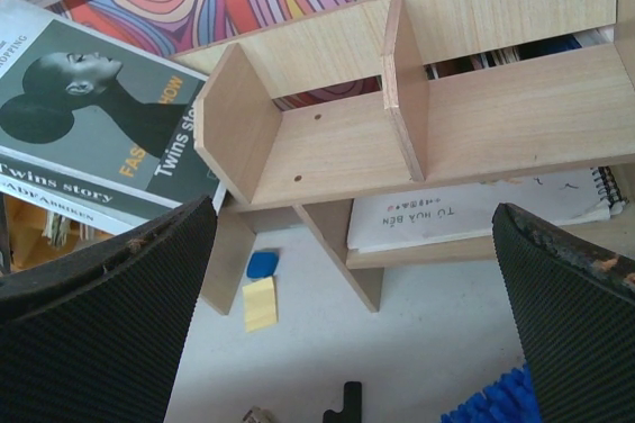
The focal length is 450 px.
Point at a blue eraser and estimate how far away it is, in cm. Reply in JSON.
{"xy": [263, 262], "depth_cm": 71.8}
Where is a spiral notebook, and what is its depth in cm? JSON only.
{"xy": [578, 197], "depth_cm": 44.8}
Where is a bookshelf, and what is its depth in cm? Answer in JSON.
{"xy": [598, 105], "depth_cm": 38.1}
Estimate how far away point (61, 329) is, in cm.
7.3
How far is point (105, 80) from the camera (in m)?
0.450
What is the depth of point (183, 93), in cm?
48.3
